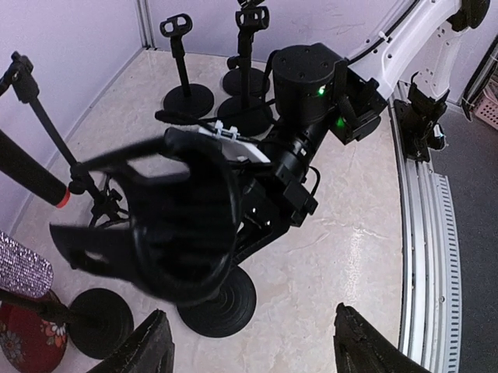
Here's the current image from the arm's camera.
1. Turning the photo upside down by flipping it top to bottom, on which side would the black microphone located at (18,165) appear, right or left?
Left
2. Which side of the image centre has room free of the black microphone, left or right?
Right
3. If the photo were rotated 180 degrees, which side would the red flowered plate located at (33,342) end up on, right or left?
Right
